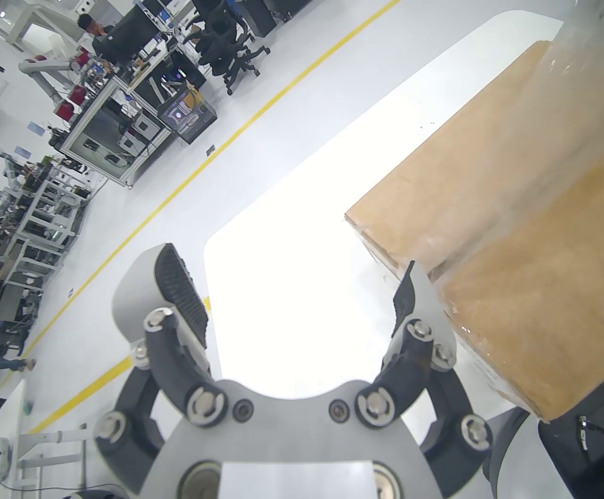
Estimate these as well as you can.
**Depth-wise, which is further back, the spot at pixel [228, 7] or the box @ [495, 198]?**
the spot at pixel [228, 7]

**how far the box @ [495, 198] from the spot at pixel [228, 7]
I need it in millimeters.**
around 3297mm

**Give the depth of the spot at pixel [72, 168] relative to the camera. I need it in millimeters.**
around 4625mm

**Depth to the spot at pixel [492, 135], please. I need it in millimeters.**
around 215mm

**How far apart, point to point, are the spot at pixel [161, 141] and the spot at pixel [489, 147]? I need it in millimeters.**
around 3546mm

